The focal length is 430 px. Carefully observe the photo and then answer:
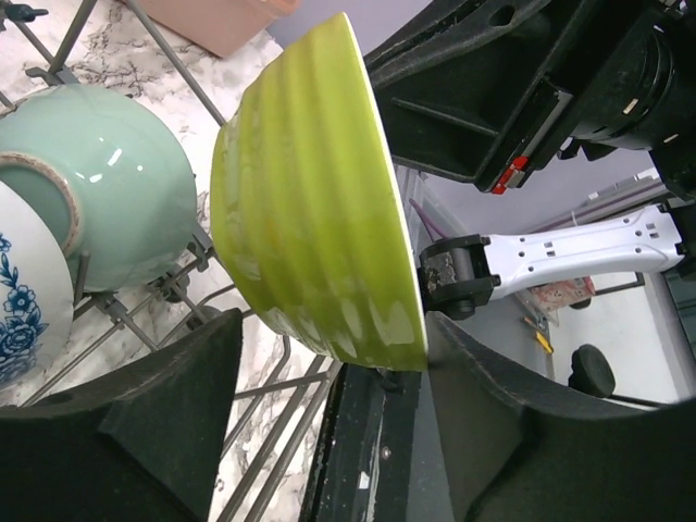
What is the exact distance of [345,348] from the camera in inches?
4.73

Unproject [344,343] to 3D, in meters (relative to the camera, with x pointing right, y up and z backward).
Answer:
(-0.002, -0.021, -0.118)

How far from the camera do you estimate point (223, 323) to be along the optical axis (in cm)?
12.8

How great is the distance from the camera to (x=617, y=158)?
0.683 metres

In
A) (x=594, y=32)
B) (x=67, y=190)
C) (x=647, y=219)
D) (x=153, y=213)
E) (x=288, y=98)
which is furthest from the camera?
(x=647, y=219)

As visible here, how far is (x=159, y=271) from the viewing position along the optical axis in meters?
0.254

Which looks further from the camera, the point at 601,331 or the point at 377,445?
the point at 601,331

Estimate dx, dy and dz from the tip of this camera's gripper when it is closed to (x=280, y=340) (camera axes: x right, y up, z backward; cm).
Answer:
(-6.3, -5.4, -26.9)

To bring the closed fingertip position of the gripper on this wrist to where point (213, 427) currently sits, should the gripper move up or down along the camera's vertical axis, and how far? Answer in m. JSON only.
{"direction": "down", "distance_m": 0.025}

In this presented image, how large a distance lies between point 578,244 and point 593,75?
0.332m

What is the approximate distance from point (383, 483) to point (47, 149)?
0.422 metres

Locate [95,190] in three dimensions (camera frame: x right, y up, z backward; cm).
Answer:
(-12.2, 3.6, -20.0)

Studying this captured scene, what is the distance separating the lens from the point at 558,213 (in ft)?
2.547

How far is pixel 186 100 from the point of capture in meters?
0.434

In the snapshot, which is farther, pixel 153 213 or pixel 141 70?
pixel 141 70

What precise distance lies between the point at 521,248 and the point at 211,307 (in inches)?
12.67

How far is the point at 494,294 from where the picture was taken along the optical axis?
461mm

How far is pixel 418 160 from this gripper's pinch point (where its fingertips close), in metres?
0.082

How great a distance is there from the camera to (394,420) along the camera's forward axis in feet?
1.630

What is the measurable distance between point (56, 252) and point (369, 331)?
0.507 feet

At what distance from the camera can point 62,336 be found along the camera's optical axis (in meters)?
0.196

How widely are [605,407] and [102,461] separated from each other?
0.263 feet

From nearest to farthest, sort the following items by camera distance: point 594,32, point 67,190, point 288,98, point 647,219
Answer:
point 288,98, point 594,32, point 67,190, point 647,219

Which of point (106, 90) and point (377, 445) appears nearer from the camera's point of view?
point (106, 90)

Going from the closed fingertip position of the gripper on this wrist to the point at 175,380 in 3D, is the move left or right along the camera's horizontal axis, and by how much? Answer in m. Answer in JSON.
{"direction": "left", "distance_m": 0.031}

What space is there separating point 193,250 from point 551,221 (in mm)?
683

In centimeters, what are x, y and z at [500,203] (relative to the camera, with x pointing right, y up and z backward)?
(27.5, 11.5, -78.5)
